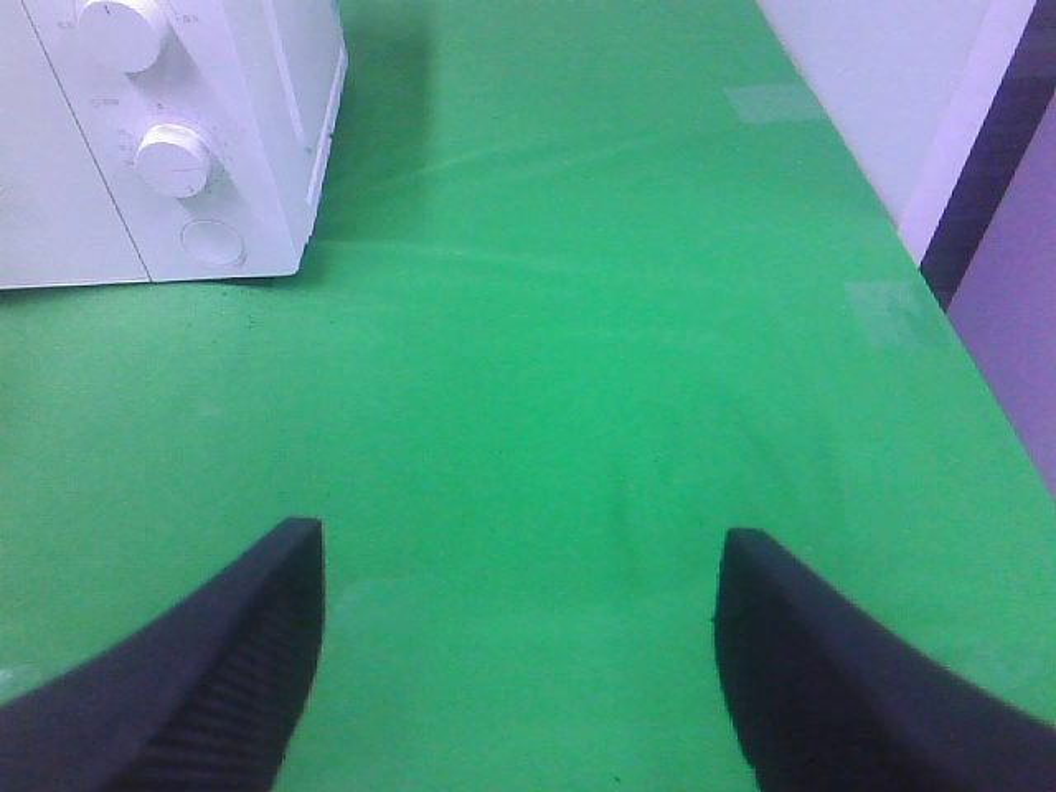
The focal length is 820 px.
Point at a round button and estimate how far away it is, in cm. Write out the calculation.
Position in the image: (215, 243)
Opposite edges: (183, 245), (243, 245)
Span in the image = 243 - 183 = 60 px
Actual span ≈ 3.4 cm
Depth = focal length * actual span / span in the image = 820 * 3.4 / 60 = 46.5 cm
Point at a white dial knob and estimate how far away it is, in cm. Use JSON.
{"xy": [122, 32], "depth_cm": 38.8}
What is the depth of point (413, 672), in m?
0.373
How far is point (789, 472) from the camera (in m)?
0.440
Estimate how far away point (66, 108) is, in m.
0.430
